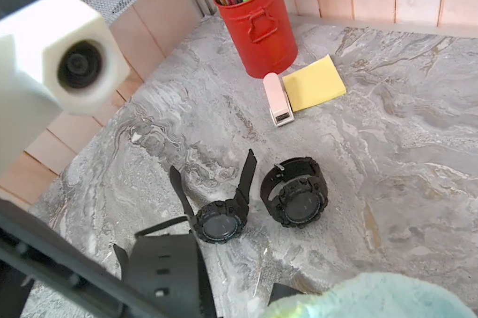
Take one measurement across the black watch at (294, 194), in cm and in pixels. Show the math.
True size ≈ 7.5 cm
Opposite edges: (282, 162), (306, 223)
Apparent size = √((306 − 282)² + (223 − 162)²) = 66 px
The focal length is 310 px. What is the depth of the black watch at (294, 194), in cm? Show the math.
Distance = focal length × true size ÷ apparent size = 310 × 7.5 ÷ 66 = 35.2 cm
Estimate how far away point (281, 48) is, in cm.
47.8
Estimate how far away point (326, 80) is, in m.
0.45
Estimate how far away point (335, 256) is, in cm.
31.6
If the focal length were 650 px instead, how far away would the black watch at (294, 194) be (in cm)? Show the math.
Distance = focal length × true size ÷ apparent size = 650 × 7.5 ÷ 66 = 73.9 cm
